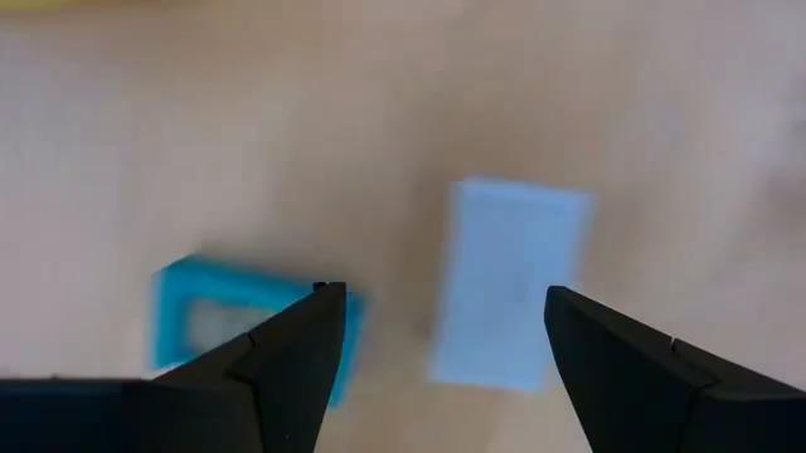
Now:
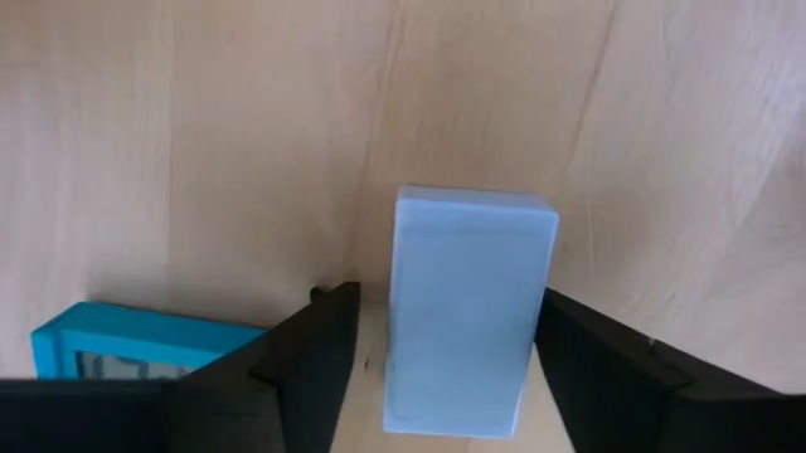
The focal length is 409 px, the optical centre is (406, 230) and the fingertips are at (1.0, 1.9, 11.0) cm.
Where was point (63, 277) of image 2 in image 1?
[180, 237]
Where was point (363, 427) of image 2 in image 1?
[411, 380]
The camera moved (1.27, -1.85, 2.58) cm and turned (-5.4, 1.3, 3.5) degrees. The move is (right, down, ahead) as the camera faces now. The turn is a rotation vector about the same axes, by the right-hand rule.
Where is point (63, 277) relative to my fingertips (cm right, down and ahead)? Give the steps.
In image 1: (180, 237)
Lens distortion: small
Without the rotation = (180, 237) rotated by (5.4, -1.3, -3.5) degrees = (167, 213)
Shift in x = 167 − 63 = 104 px
Pixels from centre = 167 − 406 = -239 px
Depth = (focal length × move right − pixels from centre × move ahead) ÷ shift = (409 × 1.27 − (-239) × 2.58) ÷ 104 = (519.43 − (-616.62)) ÷ 104 = 1136.05 ÷ 104 = 10.9 cm
Right of the camera ≈ -9.3 cm
Down from the camera ≈ 1.3 cm
From the fingertips = (right, down, depth) − fingertips = (-9.3, 1.3, 10.9) − (1.0, 1.9, 11.0) = (-10.3, -0.6, -0.1) cm
If I closed now, would that point be between the fingertips? no
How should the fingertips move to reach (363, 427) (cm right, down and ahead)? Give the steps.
In image 1: (411, 380)
Lens distortion: small
Without the rotation = (411, 380) rotated by (5.4, -1.3, -3.5) degrees = (409, 337)
Shift in y = 337 − 427 = -90 px
Pixels from centre = 337 − 230 = 107 px
Depth = (focal length × move down − pixels from centre × move ahead) ÷ shift = (409 × (-1.85) − 107 × 2.58) ÷ (-90) = (-756.65 − 276.06) ÷ (-90) = -1032.71 ÷ (-90) = 11.5 cm
Right of the camera = (x − centre x) × depth ÷ focal length = (363 − 406) × 11.5 ÷ 409 = -1.2 cm
Down from the camera = (y − centre y) × depth ÷ focal length = (427 − 230) × 11.5 ÷ 409 = 5.5 cm
From the fingertips = (right, down, depth) − fingertips = (-1.2, 5.5, 11.5) − (1.0, 1.9, 11.0) = (-2.2, 3.6, 0.5) cm
If I closed now, would that point be between the fingertips? no
